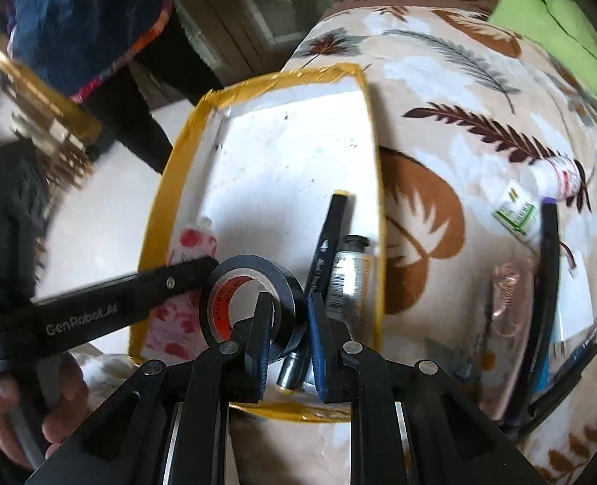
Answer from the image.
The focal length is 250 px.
In this picture, how far from the camera is point (347, 153)?

8.0 in.

Depth comparison between point (81, 221) and point (486, 160): which is farther?

Point (81, 221).

At what distance from the camera does point (291, 88) appear?

9.2 in.

